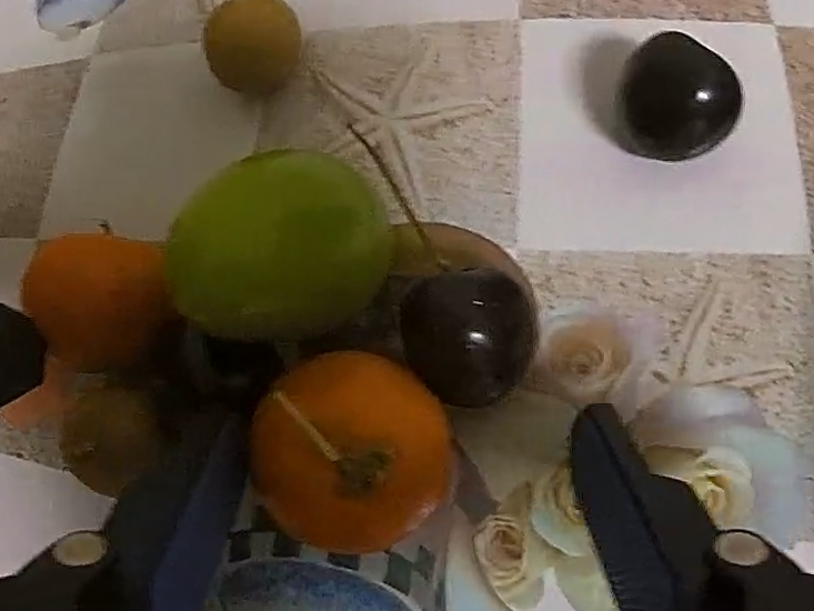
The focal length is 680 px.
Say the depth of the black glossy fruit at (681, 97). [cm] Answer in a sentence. In this image, the depth of the black glossy fruit at (681, 97) is roughly 13.0 cm.
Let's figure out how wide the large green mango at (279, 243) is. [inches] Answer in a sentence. Width-wise, the large green mango at (279, 243) comes in at 1.6 in.
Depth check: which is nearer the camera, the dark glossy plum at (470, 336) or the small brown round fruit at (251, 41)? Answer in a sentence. Comparing the dark glossy plum at (470, 336) with the small brown round fruit at (251, 41), the nearer to the camera is the dark glossy plum.
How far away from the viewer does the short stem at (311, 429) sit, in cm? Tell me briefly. The depth of the short stem at (311, 429) is 10.8 cm.
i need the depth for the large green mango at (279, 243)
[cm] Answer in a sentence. Relative to the camera, the large green mango at (279, 243) sits at a depth of 11.2 cm.
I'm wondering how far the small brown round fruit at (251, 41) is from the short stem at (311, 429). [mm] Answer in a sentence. The 3D distance between the short stem at (311, 429) and the small brown round fruit at (251, 41) comes to 98 mm.
